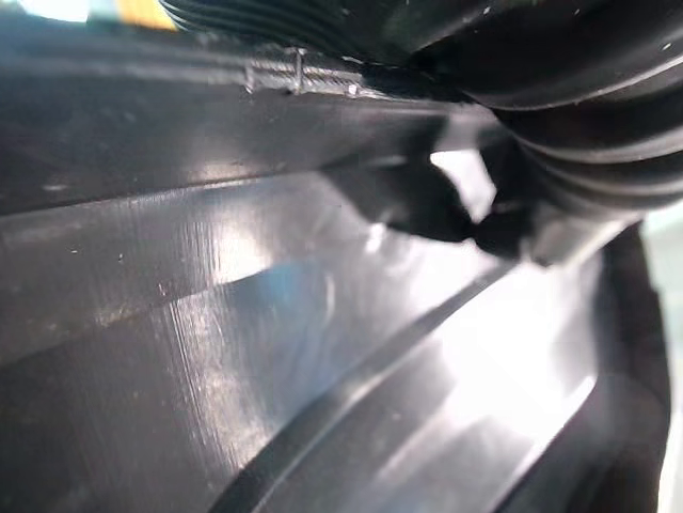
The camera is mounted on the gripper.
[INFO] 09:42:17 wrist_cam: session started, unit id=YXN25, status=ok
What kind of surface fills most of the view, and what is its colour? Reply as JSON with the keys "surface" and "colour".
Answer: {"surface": "smooth, shiny panels", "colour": "black"}
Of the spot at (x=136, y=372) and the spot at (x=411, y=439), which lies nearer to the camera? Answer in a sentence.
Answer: The spot at (x=136, y=372) is closer to the camera.
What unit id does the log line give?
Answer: YXN25
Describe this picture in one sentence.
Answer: A blurry close-up shows shiny black surfaces with bright reflections and a ridged black tube-like part at the upper right.
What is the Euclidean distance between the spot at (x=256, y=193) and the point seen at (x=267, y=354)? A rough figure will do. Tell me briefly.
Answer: About 4 centimeters, straight-line.
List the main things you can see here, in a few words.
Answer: Glossy black panels, ridged black tube-like part
